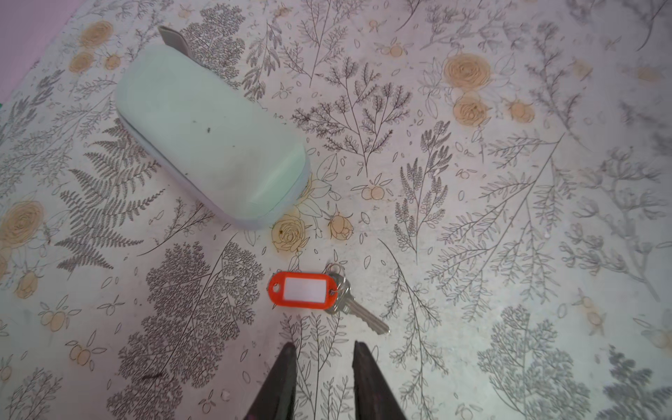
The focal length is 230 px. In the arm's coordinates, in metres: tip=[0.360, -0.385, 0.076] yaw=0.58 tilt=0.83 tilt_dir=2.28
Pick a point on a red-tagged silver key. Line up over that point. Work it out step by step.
Red-tagged silver key: pixel (309, 295)
Going straight down, the gripper lands at: (337, 339)
Offset right in the picture: about -0.018 m
Offset up in the picture: about 0.026 m
Picture right, in the arm's axes = (cos(yaw), sin(yaw)) = (cos(0.58), sin(0.58)) = (0.836, 0.548)
Picture up, in the arm's axes = (-sin(yaw), cos(yaw)) = (-0.548, 0.836)
Move = offset right * picture right + offset up * picture up = -0.018 * (0.836, 0.548) + 0.026 * (-0.548, 0.836) = (-0.029, 0.012) m
Goal = tip + move = (0.360, -0.385) + (-0.029, 0.012) = (0.331, -0.373) m
Length of the move = sqrt((-0.029)^2 + 0.012^2) = 0.031 m
Lined up before moving (within 0.02 m)? 0.031 >= 0.02, so no
